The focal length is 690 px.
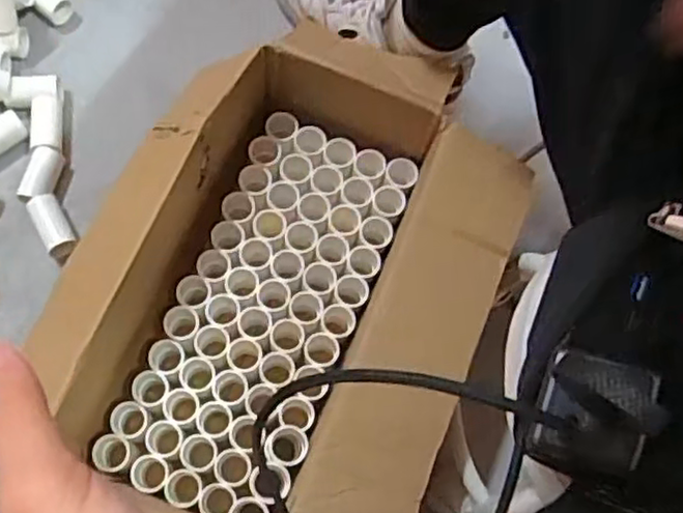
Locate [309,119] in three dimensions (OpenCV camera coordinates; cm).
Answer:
(-3.1, -12.3, 65.5)

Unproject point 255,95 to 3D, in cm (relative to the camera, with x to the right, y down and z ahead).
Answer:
(-7.5, -13.4, 60.4)

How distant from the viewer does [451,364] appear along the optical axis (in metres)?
0.52

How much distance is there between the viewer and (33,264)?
0.64 m

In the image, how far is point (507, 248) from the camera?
1.772 ft

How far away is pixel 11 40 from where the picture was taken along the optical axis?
0.69 meters

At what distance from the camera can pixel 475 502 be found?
0.54m

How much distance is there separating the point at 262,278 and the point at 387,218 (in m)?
0.12

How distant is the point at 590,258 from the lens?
38.7 cm

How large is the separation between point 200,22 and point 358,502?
52.8 cm

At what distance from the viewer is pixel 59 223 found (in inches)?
24.65

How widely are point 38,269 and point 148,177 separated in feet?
0.57

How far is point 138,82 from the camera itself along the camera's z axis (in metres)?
0.71

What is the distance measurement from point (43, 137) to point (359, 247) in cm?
32.0

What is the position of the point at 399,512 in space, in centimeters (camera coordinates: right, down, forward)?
(3.9, 17.5, 45.5)

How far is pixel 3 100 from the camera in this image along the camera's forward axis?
66.9cm

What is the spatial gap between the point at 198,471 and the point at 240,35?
455 millimetres

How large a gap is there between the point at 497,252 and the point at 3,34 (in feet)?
1.71
